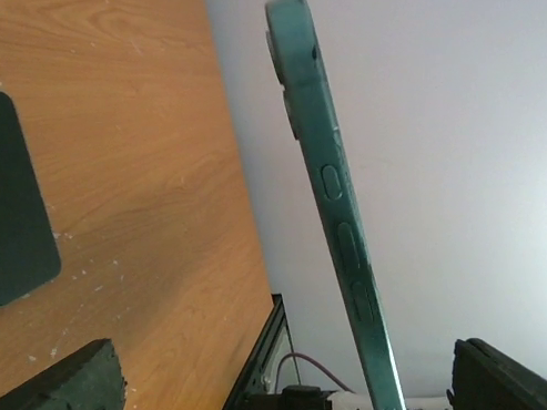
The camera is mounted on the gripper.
Operator: Give an estimate of the distance between the surface at x=545, y=293 and the case at x=334, y=197. In centimeters, please. No need to be exact.
Robot: about 88 cm
Operator: Measure how far the surface at x=453, y=258 and the surface at x=166, y=380 are from each other. In centimeters, please. No need to be exact.
Robot: about 58 cm
Operator: What depth would a depth sensor at the camera report for the case at x=334, y=197 (centimeters)? No need to be exact.
Robot: about 8 cm
Operator: Guess how far the surface at x=200, y=365 is from the lens. In centimeters, please. No need to be exact.
Robot: about 56 cm
Operator: Give me the depth of the surface at x=336, y=28. In centimeters, please. No need to be exact.
Robot: about 77 cm
Operator: What is the depth value of the surface at x=412, y=177 (centimeters)? No need to be exact.
Robot: about 80 cm
Operator: Guess how far the surface at x=372, y=247 is from the lens. In centimeters, please. No need to be exact.
Robot: about 85 cm
